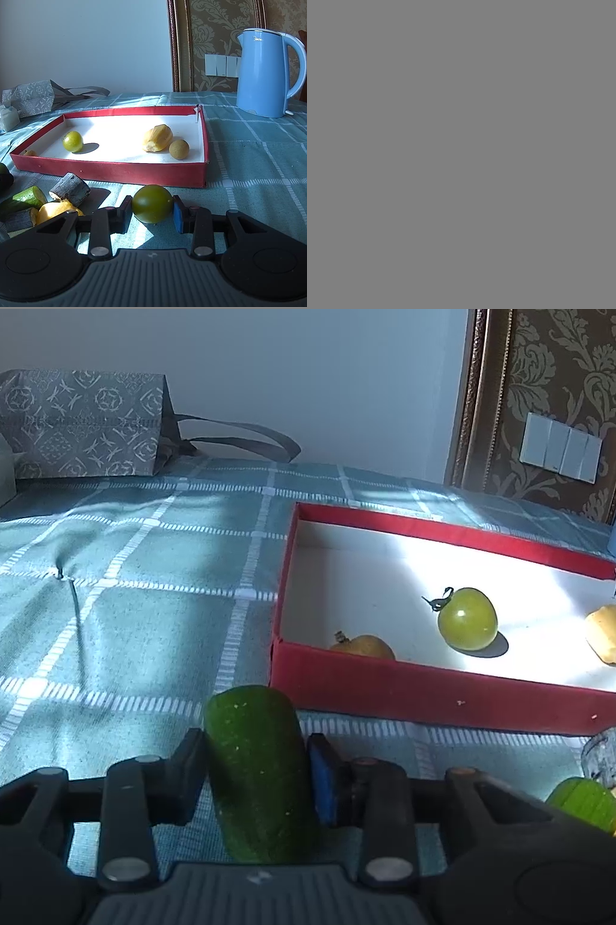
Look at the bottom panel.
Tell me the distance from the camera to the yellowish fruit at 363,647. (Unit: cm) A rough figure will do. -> 19 centimetres
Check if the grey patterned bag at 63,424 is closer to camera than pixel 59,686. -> No
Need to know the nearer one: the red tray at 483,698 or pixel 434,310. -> The red tray at 483,698
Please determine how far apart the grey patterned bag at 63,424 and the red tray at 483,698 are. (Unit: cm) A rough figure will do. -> 49 centimetres
